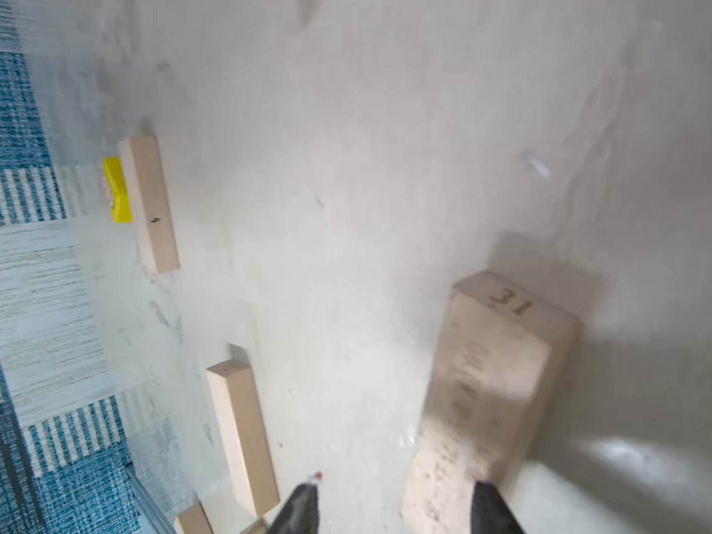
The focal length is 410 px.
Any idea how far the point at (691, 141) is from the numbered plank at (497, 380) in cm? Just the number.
5.4
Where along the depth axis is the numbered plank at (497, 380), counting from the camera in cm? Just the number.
8.6
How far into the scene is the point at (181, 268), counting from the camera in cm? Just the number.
27.2
